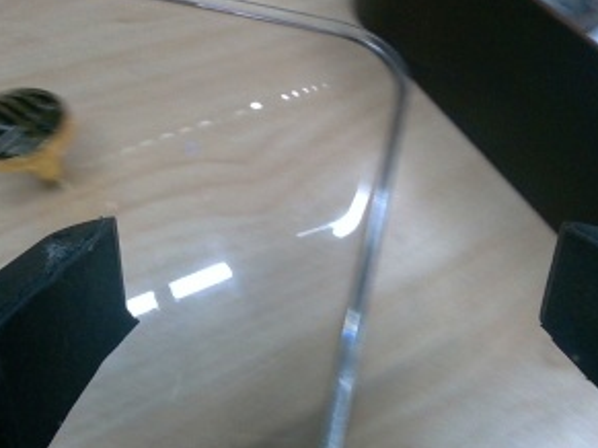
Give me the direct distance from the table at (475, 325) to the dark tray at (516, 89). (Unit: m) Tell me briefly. The Euclidean distance from the table at (475, 325) to the dark tray at (516, 89) measures 0.085m.
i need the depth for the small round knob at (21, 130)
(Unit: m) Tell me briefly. The z-distance from the camera to the small round knob at (21, 130) is 0.144m.
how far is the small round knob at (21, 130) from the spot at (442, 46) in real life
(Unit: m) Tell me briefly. The spot at (442, 46) and the small round knob at (21, 130) are 0.161m apart.
